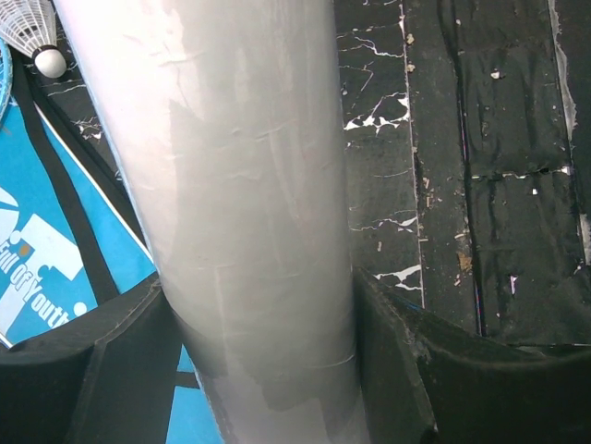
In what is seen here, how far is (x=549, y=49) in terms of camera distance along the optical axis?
11.46 inches

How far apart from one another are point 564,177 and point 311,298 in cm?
25.0

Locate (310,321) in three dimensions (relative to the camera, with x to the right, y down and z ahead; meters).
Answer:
(0.004, 0.025, 0.102)

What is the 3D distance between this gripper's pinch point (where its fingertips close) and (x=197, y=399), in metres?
0.176

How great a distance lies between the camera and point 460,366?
6.2cm

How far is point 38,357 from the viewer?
0.197 feet

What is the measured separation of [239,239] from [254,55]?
0.123 feet

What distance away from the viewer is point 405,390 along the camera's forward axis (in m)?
0.086

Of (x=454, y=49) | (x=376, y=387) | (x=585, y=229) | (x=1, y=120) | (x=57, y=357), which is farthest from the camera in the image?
(x=1, y=120)

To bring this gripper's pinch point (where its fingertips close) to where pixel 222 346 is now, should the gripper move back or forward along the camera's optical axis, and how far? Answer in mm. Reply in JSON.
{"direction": "back", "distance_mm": 46}

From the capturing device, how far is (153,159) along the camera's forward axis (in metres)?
0.082

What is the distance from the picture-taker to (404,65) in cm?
31.4

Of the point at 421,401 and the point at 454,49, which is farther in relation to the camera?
the point at 454,49

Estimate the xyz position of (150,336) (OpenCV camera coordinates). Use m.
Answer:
(-0.037, 0.029, 0.100)

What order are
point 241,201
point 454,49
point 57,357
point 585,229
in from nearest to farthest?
point 57,357 < point 241,201 < point 585,229 < point 454,49

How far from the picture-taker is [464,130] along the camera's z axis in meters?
0.298

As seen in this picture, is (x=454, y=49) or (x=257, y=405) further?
(x=454, y=49)

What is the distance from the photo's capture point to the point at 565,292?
0.259m

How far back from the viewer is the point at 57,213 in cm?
35.0

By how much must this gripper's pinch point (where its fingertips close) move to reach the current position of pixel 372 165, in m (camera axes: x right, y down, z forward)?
(0.067, -0.061, 0.154)

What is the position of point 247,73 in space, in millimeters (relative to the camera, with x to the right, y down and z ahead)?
(-9, -28, 75)

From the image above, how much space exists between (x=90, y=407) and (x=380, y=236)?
245mm

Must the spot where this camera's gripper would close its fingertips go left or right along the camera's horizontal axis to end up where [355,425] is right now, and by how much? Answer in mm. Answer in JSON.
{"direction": "right", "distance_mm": 29}

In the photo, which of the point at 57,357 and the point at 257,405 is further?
the point at 257,405

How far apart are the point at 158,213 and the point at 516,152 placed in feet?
0.894

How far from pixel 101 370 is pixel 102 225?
0.967 feet

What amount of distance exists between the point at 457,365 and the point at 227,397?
72mm
